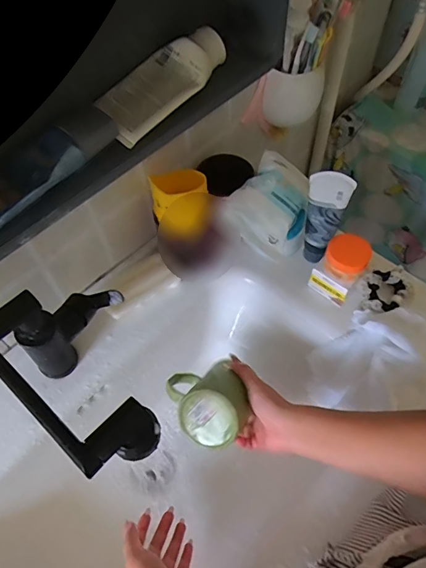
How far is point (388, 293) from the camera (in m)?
0.62
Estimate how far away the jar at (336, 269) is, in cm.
61.9
